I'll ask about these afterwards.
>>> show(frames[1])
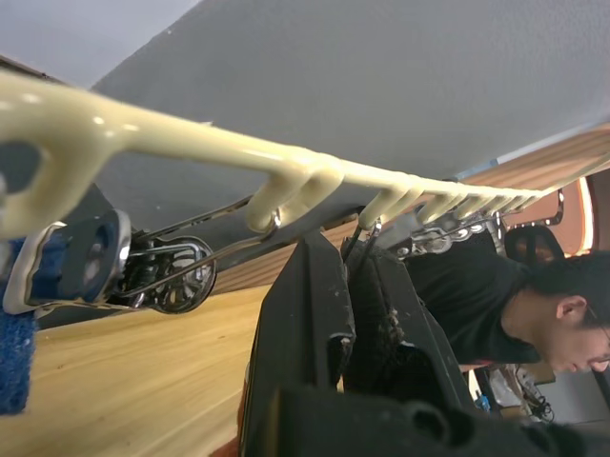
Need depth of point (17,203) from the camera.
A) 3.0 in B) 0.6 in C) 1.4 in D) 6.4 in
A

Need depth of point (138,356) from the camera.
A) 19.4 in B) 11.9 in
B

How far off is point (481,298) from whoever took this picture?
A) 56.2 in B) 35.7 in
B

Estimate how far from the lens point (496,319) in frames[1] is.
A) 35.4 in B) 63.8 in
A

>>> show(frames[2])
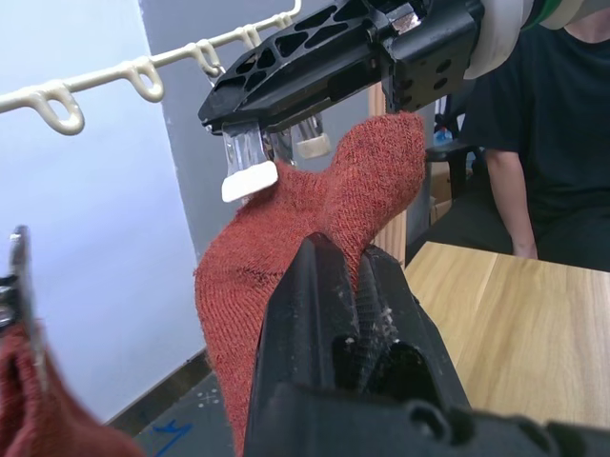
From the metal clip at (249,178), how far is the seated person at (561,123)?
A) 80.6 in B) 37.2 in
B

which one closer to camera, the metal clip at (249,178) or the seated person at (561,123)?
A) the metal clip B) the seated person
A

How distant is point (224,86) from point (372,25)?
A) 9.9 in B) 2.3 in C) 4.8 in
B

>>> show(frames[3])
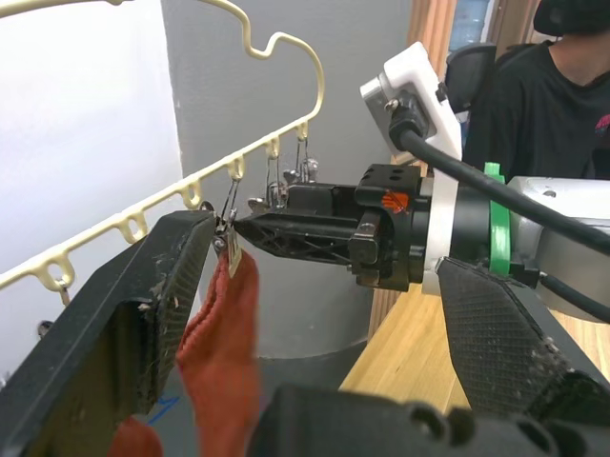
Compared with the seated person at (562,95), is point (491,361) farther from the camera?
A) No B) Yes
A

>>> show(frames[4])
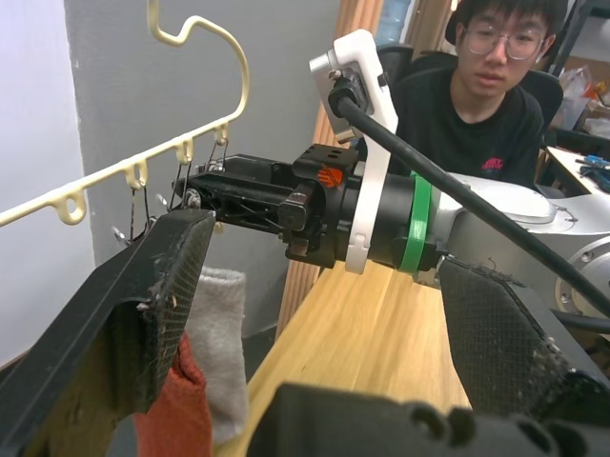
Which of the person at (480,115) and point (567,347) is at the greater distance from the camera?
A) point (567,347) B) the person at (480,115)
B

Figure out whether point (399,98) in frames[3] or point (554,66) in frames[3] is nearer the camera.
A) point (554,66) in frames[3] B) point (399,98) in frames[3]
B

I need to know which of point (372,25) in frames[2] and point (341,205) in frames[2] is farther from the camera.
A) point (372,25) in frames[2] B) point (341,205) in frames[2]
A

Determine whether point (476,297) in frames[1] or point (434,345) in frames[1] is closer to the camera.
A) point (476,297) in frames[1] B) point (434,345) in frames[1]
B

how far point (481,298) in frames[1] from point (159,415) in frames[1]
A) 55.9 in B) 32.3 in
B

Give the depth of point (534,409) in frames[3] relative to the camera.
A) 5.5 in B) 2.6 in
B

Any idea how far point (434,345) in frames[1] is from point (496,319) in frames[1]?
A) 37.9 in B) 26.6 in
A

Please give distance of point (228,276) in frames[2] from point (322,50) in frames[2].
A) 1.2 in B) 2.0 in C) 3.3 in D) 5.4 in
C

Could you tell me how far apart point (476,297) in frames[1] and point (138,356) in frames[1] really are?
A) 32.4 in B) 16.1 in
A

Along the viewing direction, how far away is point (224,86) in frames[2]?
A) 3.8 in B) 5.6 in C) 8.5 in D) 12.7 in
B

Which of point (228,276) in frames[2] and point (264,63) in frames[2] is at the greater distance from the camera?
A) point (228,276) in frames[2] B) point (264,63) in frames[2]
B

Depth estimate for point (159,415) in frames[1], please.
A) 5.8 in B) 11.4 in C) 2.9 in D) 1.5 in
B

